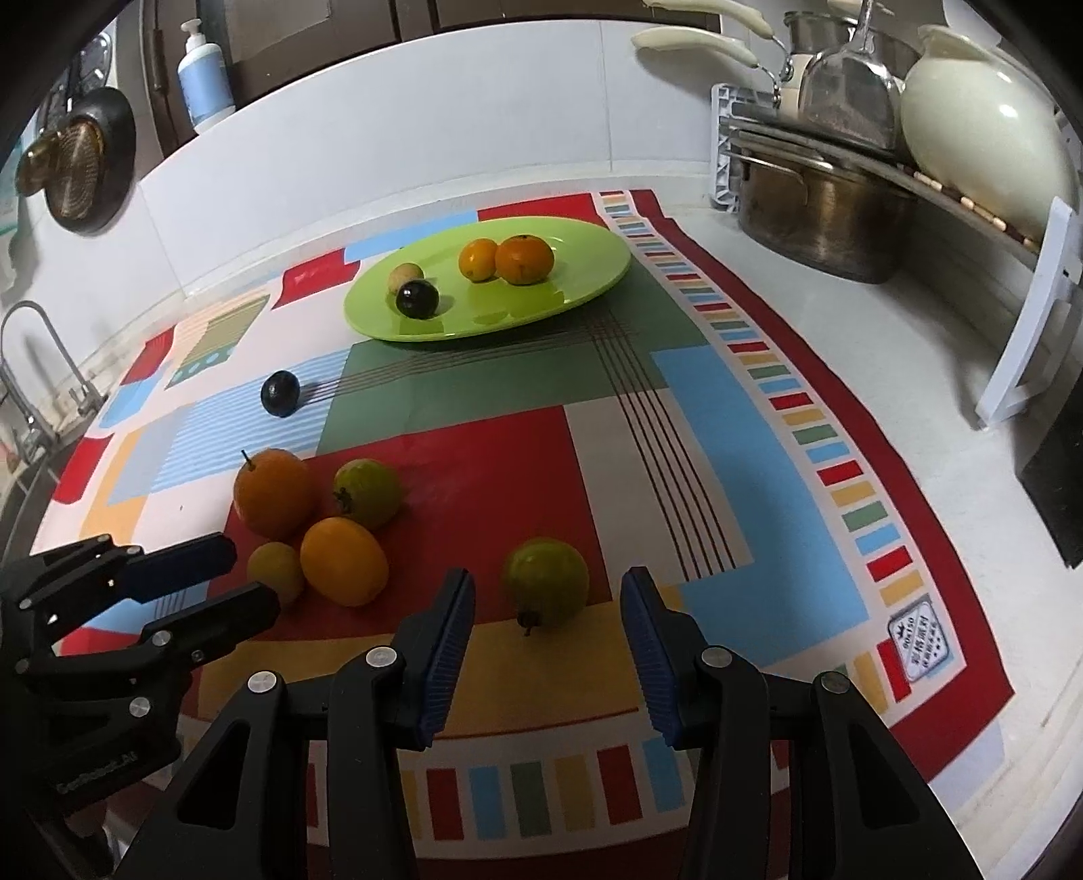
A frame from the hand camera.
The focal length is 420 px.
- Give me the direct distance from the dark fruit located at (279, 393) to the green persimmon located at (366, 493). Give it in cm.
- roughly 12.4 cm
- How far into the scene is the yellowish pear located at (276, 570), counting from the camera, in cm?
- Somewhere near 13.1 cm.
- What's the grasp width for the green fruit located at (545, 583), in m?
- 0.026 m, roughly.
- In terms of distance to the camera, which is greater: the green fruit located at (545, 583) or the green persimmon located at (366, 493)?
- The green persimmon is the more distant one.
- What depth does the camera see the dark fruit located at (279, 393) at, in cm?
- Somewhere near 21.2 cm.
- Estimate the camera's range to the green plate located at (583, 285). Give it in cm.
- Depth: 25.3 cm.
